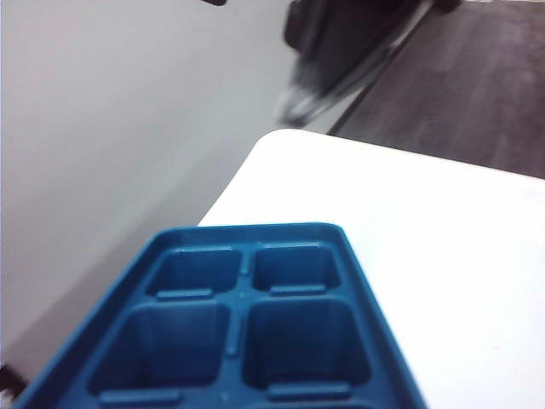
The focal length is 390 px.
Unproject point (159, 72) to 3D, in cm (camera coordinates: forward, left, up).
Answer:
(78.9, 24.4, 27.1)

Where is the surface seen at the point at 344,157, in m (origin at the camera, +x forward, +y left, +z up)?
(0.573, -0.096, 0.072)

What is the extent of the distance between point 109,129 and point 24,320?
14.96 inches

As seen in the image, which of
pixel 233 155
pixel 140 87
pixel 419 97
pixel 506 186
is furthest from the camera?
pixel 419 97

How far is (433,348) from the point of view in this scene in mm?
355

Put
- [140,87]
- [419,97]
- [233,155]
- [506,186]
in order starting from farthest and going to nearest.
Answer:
[419,97] → [233,155] → [140,87] → [506,186]

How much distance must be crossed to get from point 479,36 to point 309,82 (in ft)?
8.07

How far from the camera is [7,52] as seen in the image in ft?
1.79

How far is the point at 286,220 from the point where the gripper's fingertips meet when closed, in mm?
398

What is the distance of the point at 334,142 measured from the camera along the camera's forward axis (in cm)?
60.3

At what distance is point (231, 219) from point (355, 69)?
1.144ft

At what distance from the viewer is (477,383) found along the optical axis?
32.9 centimetres

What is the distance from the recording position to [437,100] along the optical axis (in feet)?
5.75

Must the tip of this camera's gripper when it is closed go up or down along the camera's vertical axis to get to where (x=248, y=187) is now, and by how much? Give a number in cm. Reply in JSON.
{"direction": "up", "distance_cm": 6.3}

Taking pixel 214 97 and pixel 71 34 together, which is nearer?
pixel 71 34

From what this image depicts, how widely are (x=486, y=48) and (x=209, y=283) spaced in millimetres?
2383

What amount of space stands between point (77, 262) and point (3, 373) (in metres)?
0.23

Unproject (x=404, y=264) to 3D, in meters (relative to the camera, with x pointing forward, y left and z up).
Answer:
(0.424, -0.136, -0.065)

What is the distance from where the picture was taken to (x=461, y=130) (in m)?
1.57

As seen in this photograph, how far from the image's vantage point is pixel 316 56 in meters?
0.17

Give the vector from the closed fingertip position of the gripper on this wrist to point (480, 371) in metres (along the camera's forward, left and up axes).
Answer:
(0.241, -0.183, -0.106)

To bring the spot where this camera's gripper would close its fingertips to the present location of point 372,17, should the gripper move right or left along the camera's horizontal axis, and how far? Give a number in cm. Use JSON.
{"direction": "right", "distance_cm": 5.0}

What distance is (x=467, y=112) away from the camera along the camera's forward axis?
65.19 inches

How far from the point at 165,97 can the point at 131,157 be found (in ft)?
0.48

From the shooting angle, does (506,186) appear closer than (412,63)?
Yes

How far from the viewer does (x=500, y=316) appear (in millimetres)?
370

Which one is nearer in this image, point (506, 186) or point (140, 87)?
point (506, 186)
